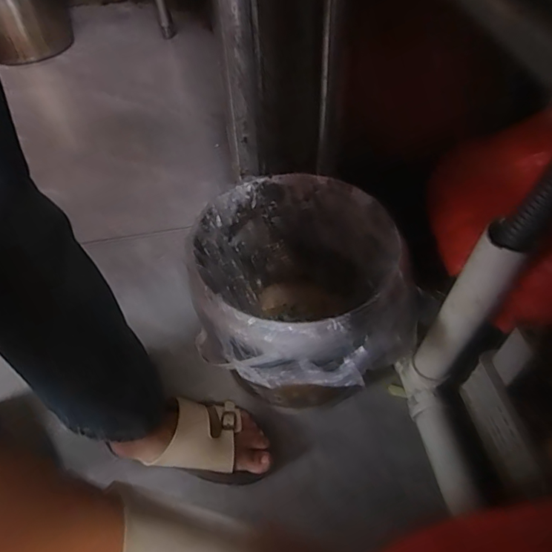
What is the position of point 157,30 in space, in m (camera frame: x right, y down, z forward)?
(-0.452, -0.938, 1.721)

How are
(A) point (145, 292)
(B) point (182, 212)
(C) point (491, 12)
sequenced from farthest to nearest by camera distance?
(B) point (182, 212)
(A) point (145, 292)
(C) point (491, 12)

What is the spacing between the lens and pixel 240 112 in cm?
64.0

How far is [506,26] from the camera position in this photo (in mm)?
205

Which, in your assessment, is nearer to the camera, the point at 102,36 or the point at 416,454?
the point at 416,454

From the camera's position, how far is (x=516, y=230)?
1.421ft

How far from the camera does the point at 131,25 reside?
172.8 cm

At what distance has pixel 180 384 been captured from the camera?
0.730 m

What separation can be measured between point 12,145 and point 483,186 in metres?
0.536

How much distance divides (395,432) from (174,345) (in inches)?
15.08

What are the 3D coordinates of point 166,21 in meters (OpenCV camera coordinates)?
(-0.371, -0.864, 1.528)

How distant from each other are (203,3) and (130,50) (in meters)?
0.352

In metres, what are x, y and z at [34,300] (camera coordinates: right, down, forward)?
(-0.189, 0.019, 0.354)

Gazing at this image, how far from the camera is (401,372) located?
68.0 centimetres

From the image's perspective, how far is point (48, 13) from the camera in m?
1.435

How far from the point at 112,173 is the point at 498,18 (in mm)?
1016

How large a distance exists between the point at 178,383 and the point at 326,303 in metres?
0.277

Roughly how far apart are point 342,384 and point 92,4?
197.3cm

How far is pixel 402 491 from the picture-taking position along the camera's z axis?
593 mm

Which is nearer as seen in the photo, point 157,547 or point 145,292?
point 157,547

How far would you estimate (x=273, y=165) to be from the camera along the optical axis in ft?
2.273

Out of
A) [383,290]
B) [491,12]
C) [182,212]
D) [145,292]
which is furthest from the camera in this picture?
[182,212]
